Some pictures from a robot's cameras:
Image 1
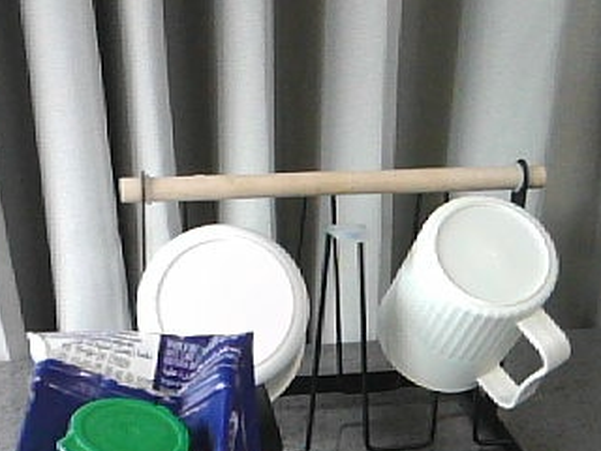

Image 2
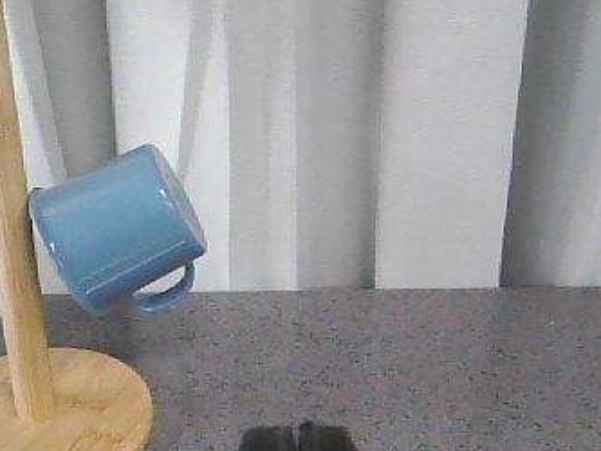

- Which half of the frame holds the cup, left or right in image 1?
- right
